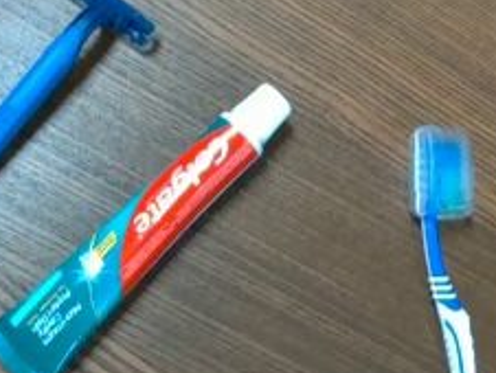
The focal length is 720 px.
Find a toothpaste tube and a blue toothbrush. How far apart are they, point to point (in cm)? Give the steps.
Toothpaste tube: pixel (36, 336), depth ~ 26.1 cm
Blue toothbrush: pixel (440, 145), depth ~ 28.4 cm
Gap across the image ~ 17.0 cm
Depth gap = 28.4 - 26.1 = 2.3 cm
Straight-line distance = sqrt(gap across the image**2 + depth gap**2) = sqrt(17.0**2 + 2.3**2) = 17.2 cm
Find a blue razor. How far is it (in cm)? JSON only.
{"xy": [108, 14], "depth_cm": 28.0}
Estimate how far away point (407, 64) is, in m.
0.301
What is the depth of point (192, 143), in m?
0.288
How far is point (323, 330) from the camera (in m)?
0.281
